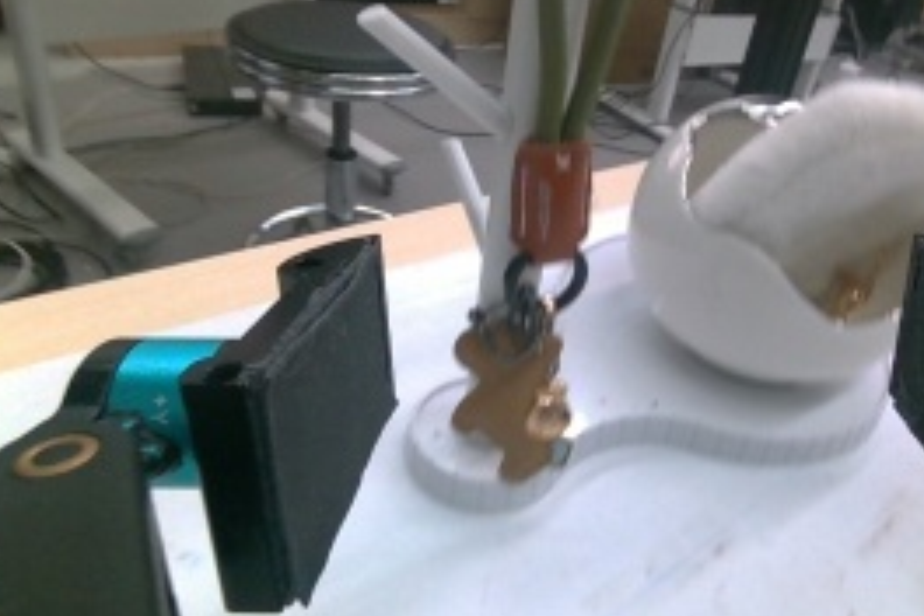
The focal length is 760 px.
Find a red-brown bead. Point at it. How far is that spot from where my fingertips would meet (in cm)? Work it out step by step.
Where the fingertips would meet: at (642, 330), depth ≈ 11.4 cm
Red-brown bead: at (547, 194), depth ≈ 21.0 cm
Ahead = object depth - fingertip depth = 21.0 - 11.4 = 9.6 cm
Right of the fingertips ≈ -1.8 cm
Down from the fingertips ≈ -3.1 cm
Distance = √(ahead² + right² + down²) = √(9.6² + (-1.8)² + (-3.1)²) = 10.2 cm
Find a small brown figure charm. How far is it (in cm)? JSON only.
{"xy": [512, 393], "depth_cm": 24.9}
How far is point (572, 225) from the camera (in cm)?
21.8
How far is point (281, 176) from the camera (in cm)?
176.1
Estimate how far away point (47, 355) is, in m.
0.301
